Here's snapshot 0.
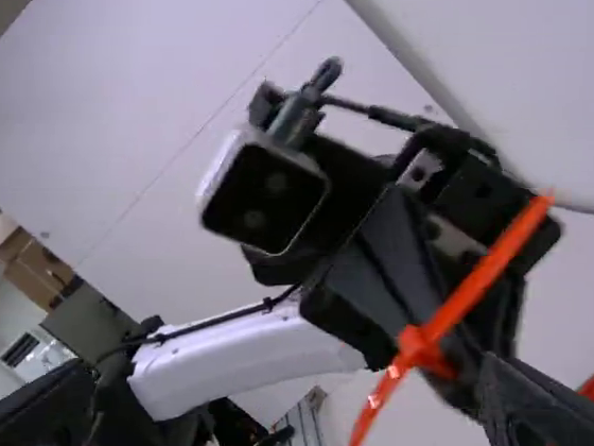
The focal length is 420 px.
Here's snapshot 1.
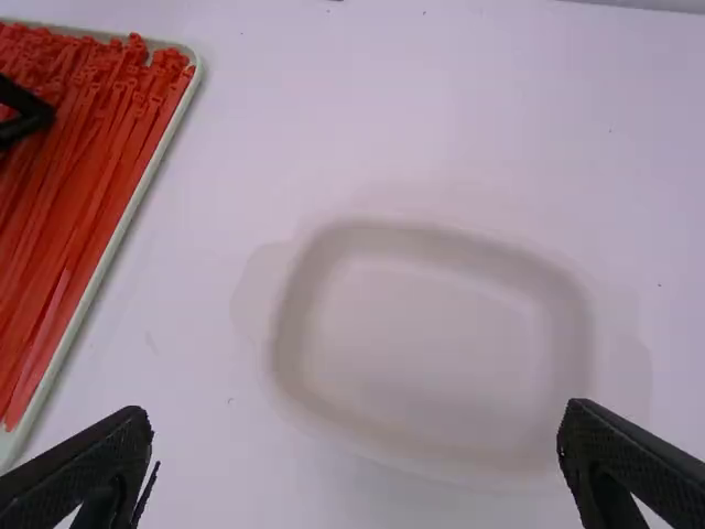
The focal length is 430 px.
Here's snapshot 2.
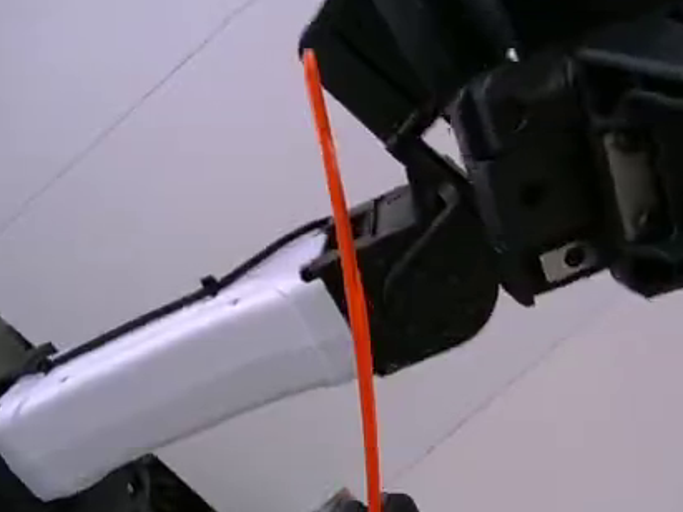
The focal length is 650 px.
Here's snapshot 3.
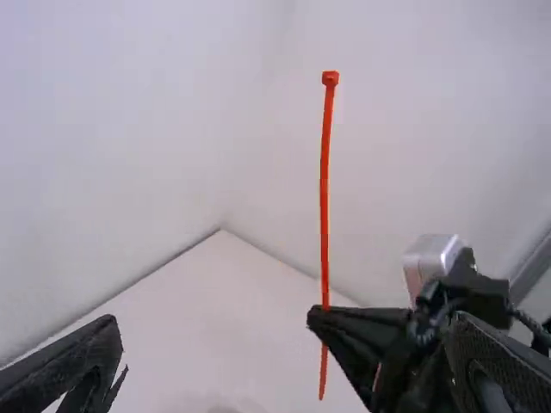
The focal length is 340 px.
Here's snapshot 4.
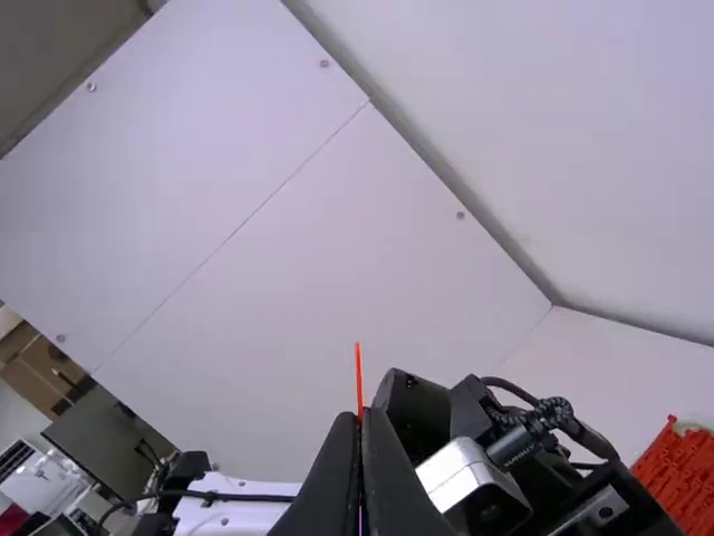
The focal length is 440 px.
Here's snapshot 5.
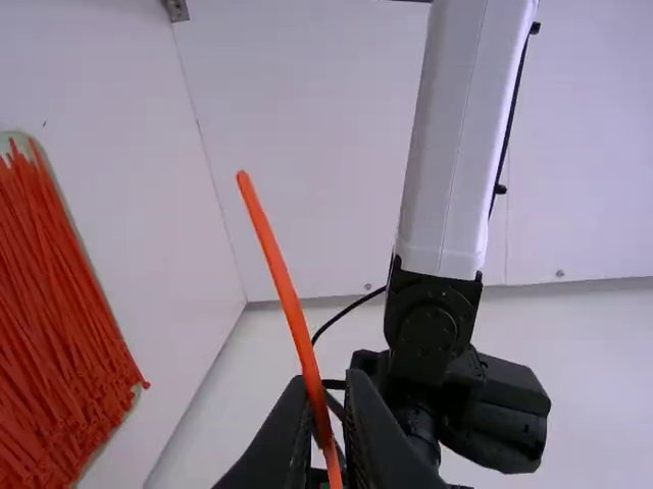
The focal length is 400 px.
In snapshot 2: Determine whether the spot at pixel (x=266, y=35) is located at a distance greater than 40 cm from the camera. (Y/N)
Y

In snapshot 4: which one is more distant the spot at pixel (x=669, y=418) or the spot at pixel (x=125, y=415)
the spot at pixel (x=125, y=415)

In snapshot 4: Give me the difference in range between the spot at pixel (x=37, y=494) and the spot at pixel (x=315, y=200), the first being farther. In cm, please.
349.5 cm

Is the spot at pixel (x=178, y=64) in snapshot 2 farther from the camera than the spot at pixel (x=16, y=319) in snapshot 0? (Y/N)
N

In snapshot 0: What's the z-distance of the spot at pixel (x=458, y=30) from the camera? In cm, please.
67.5 cm

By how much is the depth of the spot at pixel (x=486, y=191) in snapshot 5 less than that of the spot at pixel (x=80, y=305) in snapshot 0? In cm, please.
145.9 cm

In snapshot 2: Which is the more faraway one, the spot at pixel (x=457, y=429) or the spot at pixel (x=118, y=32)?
the spot at pixel (x=457, y=429)

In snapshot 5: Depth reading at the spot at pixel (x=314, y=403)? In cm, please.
8.4 cm

